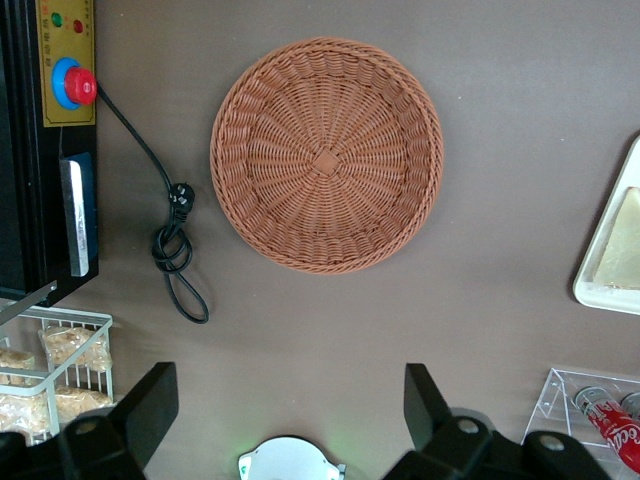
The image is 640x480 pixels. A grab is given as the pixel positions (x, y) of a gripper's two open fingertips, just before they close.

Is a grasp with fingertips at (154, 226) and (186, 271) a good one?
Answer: Yes

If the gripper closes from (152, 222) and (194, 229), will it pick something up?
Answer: Yes

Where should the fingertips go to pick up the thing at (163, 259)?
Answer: [[154, 222], [192, 228]]

